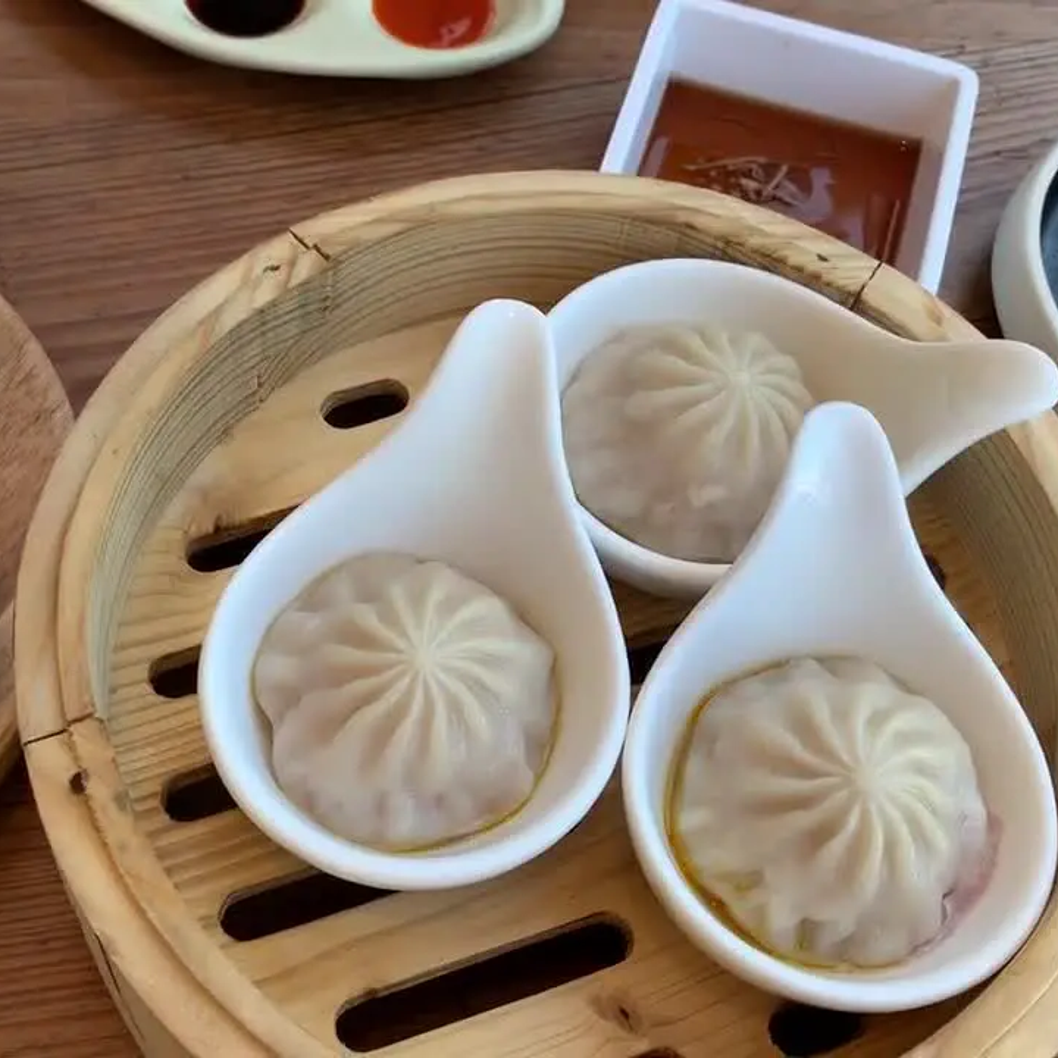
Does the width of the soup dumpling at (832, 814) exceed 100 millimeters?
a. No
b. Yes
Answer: a
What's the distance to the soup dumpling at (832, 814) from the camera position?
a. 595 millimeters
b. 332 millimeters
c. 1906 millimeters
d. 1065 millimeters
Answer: b
